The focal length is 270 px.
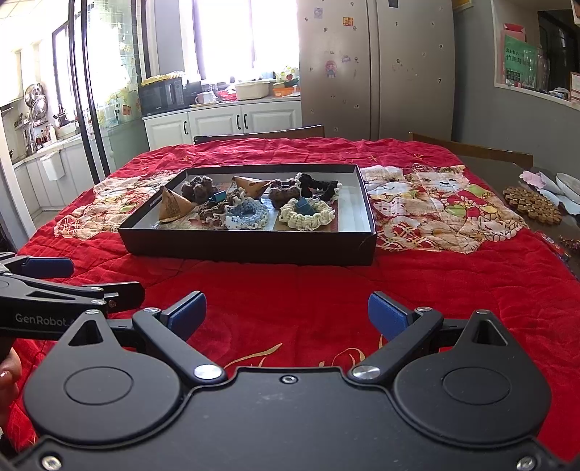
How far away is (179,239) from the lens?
11.75 inches

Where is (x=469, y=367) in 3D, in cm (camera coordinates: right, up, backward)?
(4.5, -3.5, -5.0)

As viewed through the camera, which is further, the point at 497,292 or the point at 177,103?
the point at 177,103

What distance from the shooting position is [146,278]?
28.7 centimetres

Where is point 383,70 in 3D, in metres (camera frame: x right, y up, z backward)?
(0.525, 0.865, -1.238)

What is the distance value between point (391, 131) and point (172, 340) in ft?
5.240

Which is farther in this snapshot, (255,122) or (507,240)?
(255,122)

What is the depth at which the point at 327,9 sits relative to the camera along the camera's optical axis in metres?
1.096

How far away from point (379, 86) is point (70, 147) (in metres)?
2.773

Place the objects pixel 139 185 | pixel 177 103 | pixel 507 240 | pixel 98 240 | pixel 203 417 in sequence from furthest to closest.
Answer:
pixel 177 103 → pixel 139 185 → pixel 98 240 → pixel 507 240 → pixel 203 417

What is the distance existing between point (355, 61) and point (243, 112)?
36.03 inches

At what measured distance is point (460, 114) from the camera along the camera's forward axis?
128.6cm

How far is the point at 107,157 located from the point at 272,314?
7.168 feet

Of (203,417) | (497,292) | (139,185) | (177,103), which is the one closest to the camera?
(203,417)

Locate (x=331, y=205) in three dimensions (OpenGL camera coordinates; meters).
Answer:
(0.063, 0.032, -0.388)

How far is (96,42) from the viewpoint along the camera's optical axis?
1367mm

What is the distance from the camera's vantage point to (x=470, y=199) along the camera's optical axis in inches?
15.43

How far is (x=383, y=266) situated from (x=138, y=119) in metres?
2.462

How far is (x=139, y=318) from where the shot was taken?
0.076m

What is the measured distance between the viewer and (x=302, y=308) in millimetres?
239

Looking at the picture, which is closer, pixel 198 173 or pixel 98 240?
pixel 98 240

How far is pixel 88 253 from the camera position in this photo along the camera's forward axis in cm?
32.9

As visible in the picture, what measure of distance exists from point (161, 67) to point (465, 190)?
2.651 meters
